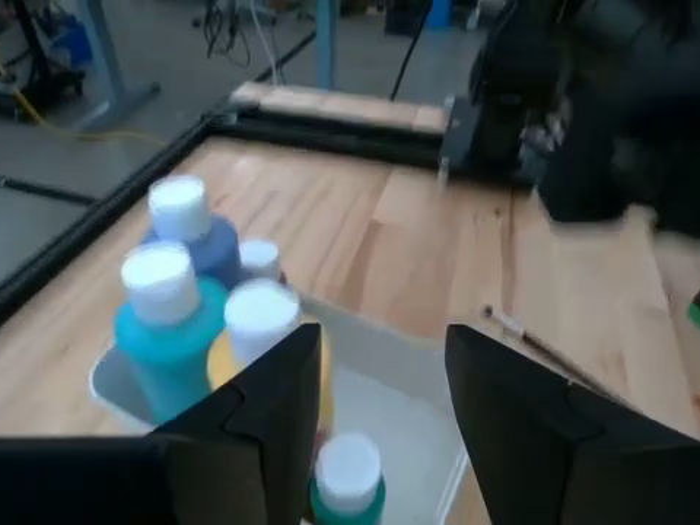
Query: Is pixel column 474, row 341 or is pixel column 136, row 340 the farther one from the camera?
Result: pixel column 136, row 340
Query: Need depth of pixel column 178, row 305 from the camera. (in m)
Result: 0.186
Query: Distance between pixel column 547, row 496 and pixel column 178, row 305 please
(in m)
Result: 0.156
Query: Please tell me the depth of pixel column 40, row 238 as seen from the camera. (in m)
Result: 1.773
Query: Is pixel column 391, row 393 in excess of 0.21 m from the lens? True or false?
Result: True.
